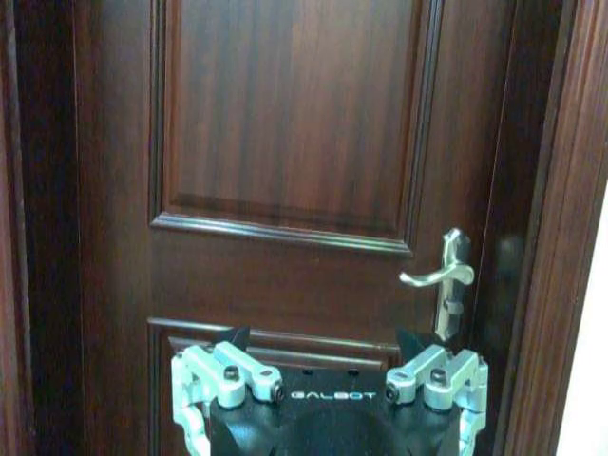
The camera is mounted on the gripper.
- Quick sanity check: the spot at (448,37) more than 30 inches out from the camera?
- no
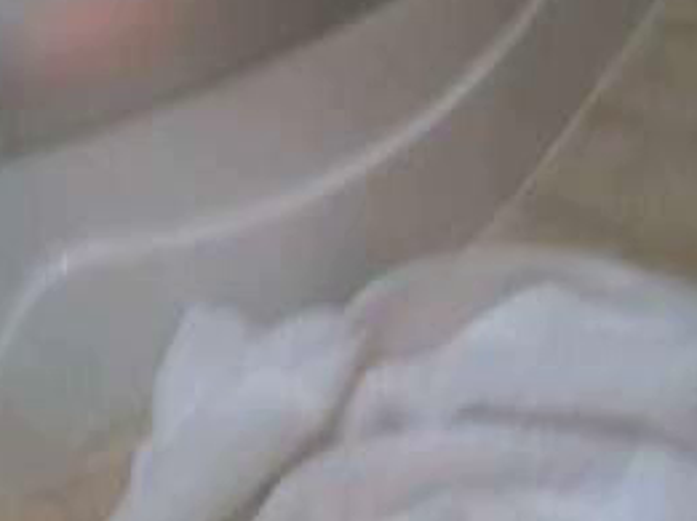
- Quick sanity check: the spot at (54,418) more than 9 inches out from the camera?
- yes
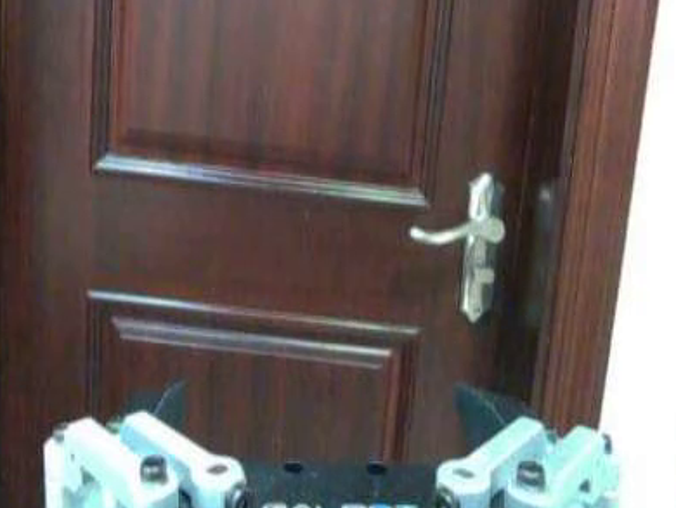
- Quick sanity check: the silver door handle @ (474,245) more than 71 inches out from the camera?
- no
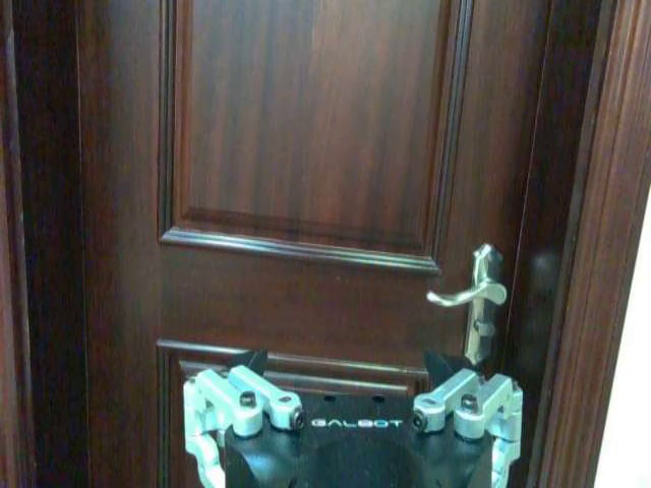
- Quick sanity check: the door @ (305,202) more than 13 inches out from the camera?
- yes
